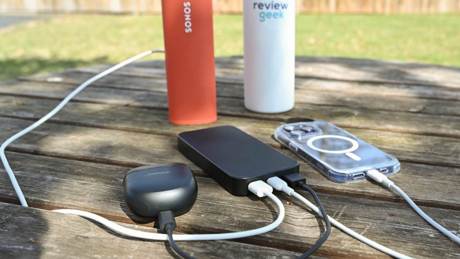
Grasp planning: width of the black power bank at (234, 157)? 60 mm
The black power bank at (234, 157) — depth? 673 mm
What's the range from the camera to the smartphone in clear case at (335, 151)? 704 mm
